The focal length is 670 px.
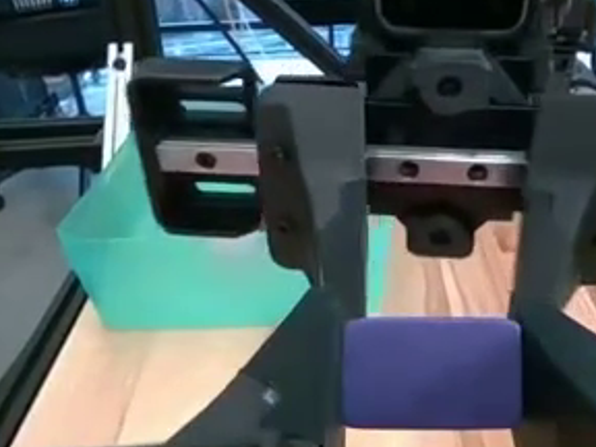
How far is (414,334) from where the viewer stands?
3.46 inches

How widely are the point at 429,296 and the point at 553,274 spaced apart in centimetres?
28.1

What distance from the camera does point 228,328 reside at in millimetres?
408

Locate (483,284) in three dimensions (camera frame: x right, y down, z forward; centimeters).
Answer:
(11.9, 3.9, 42.0)

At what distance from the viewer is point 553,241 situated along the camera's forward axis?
14.2cm

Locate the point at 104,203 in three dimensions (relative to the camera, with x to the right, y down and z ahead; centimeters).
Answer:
(-12.1, -1.3, 44.6)

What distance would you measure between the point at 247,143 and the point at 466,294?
0.261 m

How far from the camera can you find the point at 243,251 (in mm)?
376

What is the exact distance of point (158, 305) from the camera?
40.4 cm

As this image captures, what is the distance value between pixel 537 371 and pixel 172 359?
1.080 feet

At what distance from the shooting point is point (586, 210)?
0.153 metres

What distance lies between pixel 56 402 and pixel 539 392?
0.335 m

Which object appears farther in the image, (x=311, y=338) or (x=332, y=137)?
(x=332, y=137)

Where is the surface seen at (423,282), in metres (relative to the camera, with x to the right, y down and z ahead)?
(0.082, 0.038, 0.429)

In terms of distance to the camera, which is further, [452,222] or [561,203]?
[452,222]

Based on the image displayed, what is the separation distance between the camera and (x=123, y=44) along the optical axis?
1.895ft

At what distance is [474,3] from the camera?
0.184 m

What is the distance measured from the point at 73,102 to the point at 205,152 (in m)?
2.703

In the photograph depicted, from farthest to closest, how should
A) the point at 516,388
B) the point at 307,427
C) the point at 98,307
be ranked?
the point at 98,307
the point at 516,388
the point at 307,427

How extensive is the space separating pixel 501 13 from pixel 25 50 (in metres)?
2.441

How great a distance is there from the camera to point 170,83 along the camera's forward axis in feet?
0.610

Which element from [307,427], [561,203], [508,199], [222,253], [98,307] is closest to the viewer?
[307,427]
